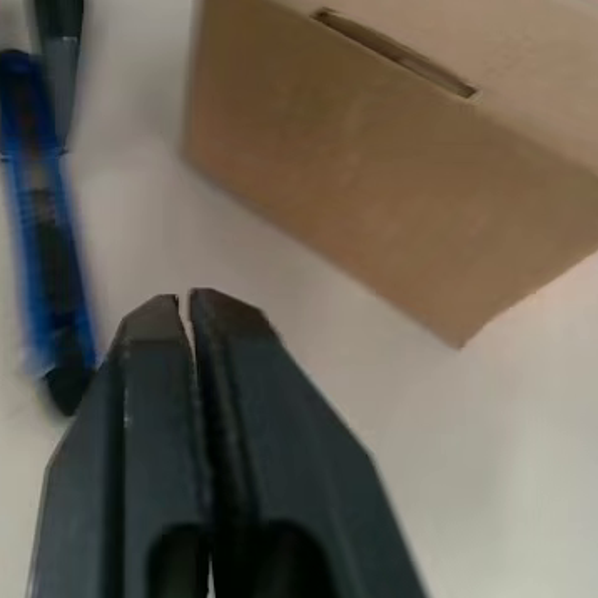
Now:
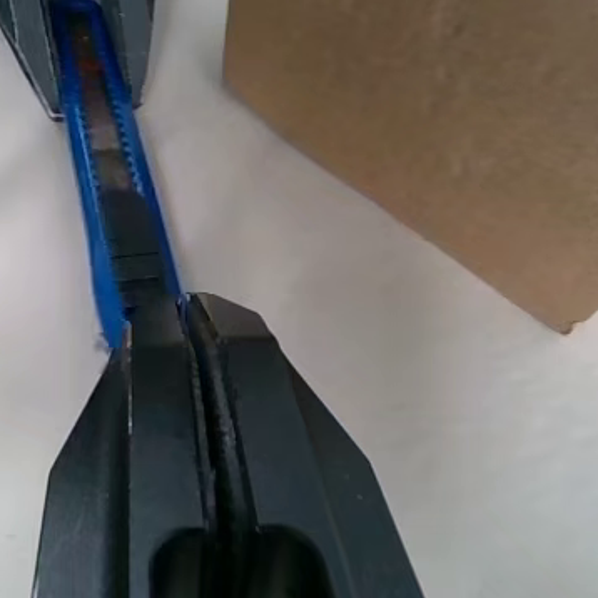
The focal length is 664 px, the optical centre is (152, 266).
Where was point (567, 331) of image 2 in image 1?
[460, 347]
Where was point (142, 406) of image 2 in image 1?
on the gripper
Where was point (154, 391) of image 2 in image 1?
on the gripper
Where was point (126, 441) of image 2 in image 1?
on the gripper
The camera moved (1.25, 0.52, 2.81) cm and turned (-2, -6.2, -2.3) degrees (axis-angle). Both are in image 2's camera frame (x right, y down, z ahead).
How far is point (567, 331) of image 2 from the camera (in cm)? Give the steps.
Same point in image 1: (460, 347)
Lens distortion: too large to triangulate
Depth ≈ 13.1 cm
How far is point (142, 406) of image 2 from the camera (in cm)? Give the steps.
Same point in image 1: it moves with the camera, so can't triangulate
Depth ≈ 6.6 cm
